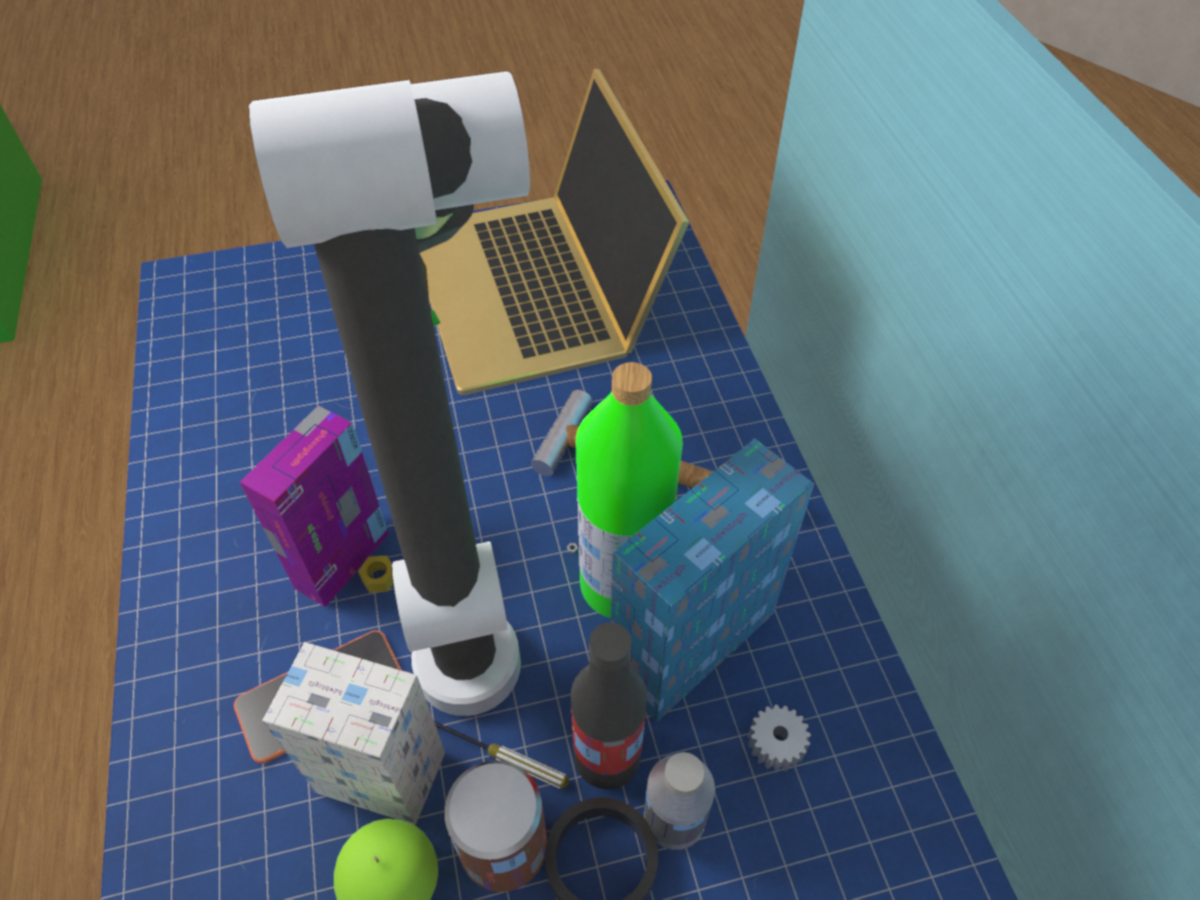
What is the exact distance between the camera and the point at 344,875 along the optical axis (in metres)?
0.727

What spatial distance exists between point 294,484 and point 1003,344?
0.692 meters

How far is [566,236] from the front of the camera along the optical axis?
127.3 centimetres

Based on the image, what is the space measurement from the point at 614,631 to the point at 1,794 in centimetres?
151.2

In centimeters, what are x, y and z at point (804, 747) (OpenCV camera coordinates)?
(18.3, 26.6, 84.0)

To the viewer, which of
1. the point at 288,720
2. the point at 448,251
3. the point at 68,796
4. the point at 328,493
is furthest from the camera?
the point at 68,796

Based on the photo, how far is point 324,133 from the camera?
0.474m

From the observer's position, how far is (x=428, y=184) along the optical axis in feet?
1.609

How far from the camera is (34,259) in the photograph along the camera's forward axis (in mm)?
2499

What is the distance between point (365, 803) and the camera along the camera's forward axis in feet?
2.645

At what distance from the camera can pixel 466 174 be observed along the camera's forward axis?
572 mm

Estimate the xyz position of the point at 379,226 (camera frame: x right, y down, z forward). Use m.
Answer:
(-0.119, -0.120, 0.507)

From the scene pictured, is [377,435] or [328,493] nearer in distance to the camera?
[377,435]

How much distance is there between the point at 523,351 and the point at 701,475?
28.1cm

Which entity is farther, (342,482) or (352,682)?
(342,482)

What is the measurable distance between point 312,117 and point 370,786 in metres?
0.522

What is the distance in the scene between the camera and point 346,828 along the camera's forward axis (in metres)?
0.813
